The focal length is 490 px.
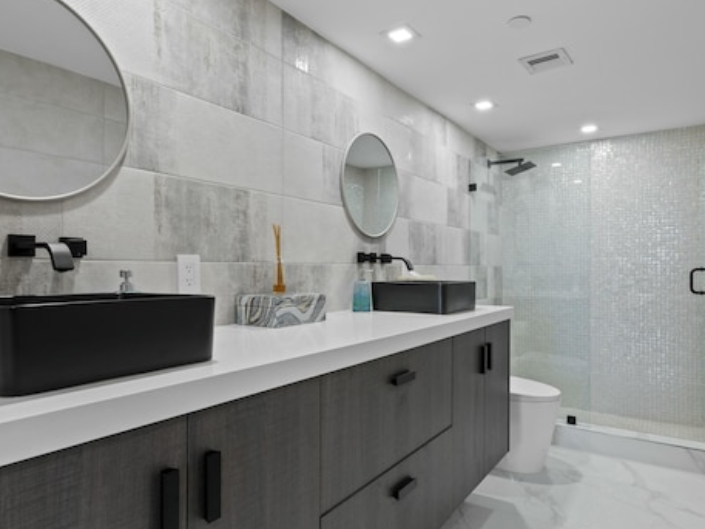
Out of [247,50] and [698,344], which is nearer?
[247,50]

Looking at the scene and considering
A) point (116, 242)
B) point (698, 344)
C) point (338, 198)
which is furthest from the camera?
point (698, 344)

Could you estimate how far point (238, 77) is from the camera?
1.74 meters

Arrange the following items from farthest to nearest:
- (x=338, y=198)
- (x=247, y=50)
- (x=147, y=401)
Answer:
(x=338, y=198) > (x=247, y=50) > (x=147, y=401)

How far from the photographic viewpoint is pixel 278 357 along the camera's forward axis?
1059 mm

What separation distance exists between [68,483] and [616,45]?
2.53 m

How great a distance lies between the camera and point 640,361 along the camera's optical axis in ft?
10.9

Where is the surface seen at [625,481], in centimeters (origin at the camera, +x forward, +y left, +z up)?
(261, -148, -117)

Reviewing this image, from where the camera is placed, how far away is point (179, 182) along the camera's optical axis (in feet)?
5.06

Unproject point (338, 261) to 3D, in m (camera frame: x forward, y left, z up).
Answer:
(2.21, 0.06, 0.01)

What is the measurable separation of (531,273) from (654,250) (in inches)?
32.1

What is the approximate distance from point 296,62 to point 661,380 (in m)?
3.07

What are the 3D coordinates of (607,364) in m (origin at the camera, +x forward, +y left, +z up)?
(3.39, -1.78, -0.70)

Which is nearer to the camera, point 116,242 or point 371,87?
point 116,242

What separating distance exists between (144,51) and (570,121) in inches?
106

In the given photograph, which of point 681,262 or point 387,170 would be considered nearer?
point 387,170

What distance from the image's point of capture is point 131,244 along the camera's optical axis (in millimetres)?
1406

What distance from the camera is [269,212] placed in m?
1.86

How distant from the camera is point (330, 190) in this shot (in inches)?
85.4

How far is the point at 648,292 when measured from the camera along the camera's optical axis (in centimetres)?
333

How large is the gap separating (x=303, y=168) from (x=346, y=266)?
50 cm

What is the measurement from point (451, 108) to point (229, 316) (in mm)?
2044

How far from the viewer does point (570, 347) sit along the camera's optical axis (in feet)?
11.4
